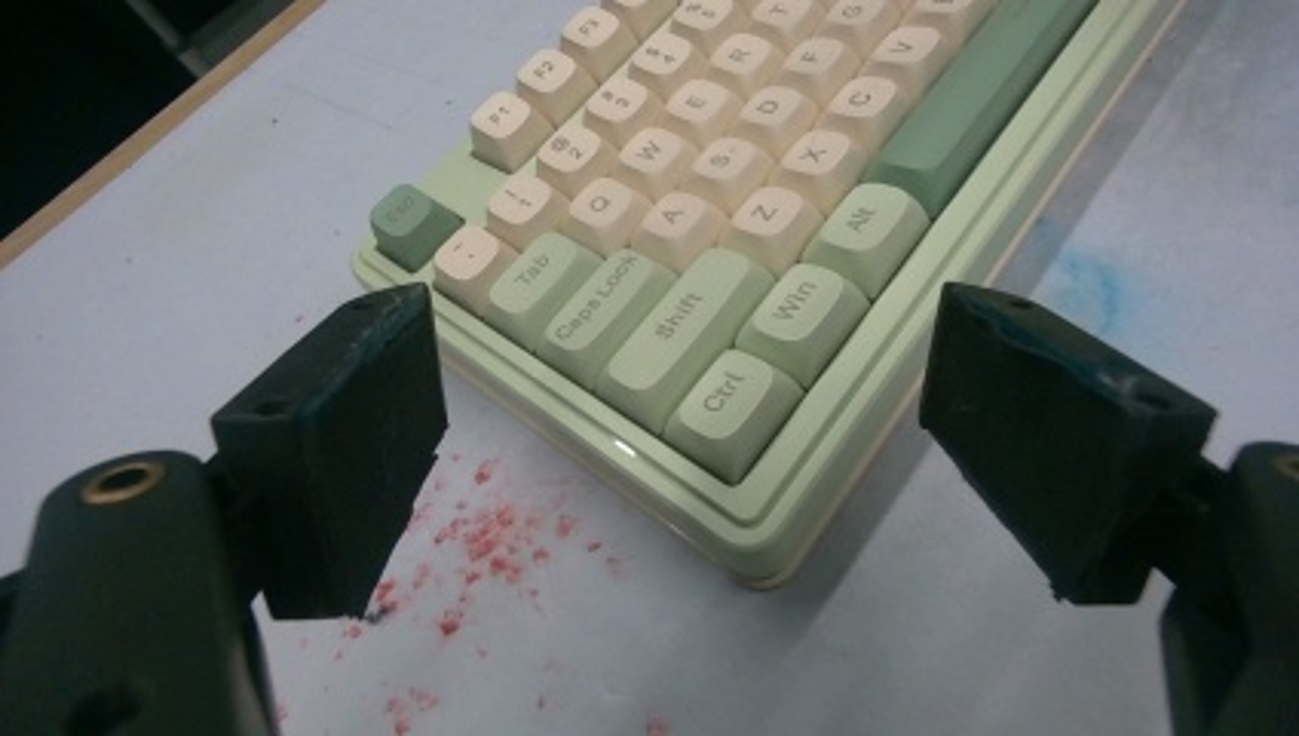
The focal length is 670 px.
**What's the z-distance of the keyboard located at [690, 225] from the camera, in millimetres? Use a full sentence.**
The range from the camera to the keyboard located at [690, 225] is 146 millimetres.

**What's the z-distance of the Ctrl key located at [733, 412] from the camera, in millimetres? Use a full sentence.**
The range from the camera to the Ctrl key located at [733, 412] is 120 millimetres.

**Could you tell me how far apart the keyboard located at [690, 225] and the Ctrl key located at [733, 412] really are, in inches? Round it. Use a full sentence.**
The real-world distance between the keyboard located at [690, 225] and the Ctrl key located at [733, 412] is approximately 2 inches.

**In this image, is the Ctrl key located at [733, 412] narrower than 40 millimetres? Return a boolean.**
true

